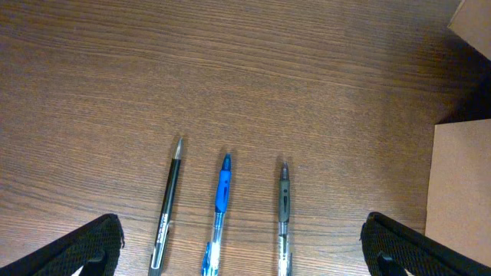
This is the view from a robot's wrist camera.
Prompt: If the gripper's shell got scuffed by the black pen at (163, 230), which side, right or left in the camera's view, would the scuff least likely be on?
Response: Right

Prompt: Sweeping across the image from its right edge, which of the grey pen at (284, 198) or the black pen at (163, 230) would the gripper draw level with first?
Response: The grey pen

